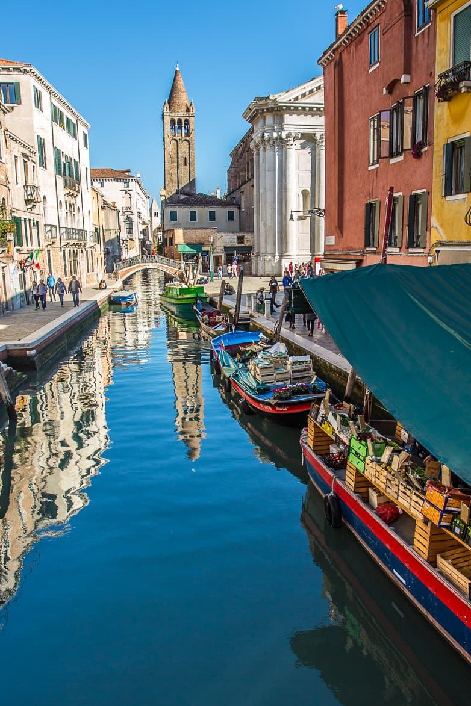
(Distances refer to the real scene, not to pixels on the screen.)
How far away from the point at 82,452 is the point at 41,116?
110ft

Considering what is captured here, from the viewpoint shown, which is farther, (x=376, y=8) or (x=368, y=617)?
(x=376, y=8)

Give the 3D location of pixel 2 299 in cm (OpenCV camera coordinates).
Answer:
(-1118, -257, 3179)

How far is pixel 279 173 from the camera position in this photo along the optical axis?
4784 cm

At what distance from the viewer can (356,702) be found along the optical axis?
6750mm

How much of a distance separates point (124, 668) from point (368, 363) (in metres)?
4.50

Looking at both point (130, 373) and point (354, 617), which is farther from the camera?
point (130, 373)

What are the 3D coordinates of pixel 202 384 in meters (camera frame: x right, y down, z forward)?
(-1.10, 1.08, 22.31)

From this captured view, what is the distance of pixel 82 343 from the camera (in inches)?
1199

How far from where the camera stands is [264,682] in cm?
703

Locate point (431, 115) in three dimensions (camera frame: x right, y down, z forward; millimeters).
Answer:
(5528, -6668, 18083)

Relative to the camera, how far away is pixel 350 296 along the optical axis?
8842 mm

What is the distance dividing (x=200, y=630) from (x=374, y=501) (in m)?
3.01

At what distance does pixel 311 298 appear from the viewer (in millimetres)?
9289

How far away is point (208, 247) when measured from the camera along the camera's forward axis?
7004cm

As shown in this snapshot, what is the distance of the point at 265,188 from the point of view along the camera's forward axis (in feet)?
161

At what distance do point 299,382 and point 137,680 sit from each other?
10.3 metres

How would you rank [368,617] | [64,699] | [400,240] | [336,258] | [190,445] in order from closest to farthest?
[64,699]
[368,617]
[190,445]
[400,240]
[336,258]

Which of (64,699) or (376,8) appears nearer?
(64,699)

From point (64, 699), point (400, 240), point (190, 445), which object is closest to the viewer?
point (64, 699)

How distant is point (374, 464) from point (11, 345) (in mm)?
16429

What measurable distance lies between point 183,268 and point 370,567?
162 feet

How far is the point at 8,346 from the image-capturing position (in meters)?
22.3
